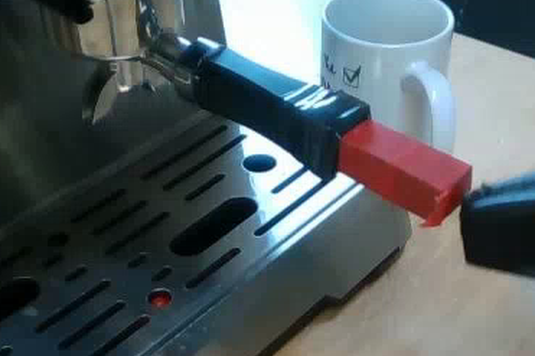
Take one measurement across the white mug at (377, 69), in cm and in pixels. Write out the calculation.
True size ≈ 7.5 cm
Edges: (322, 69), (446, 69)
Size in the image = 446 − 322 = 124 px
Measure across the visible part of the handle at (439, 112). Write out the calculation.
True size ≈ 5.0 cm
Edges: (415, 64), (454, 141)
Size in the image = √((454 − 415)² + (141 − 64)²) = 86 px
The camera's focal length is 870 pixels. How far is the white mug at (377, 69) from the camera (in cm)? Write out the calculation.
Depth = focal length × true size / size in the image = 870 × 7.5 / 124 = 52.6 cm
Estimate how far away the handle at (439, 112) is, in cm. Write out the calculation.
Depth = focal length × true size / size in the image = 870 × 5.0 / 86 = 50.6 cm
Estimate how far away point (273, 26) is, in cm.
72.5
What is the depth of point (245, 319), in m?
0.404
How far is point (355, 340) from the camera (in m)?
0.461
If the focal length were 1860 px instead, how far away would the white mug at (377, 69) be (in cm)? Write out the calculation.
Depth = focal length × true size / size in the image = 1860 × 7.5 / 124 = 112.5 cm
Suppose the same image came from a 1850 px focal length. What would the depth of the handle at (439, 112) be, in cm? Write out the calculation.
Depth = focal length × true size / size in the image = 1850 × 5.0 / 86 = 107.6 cm
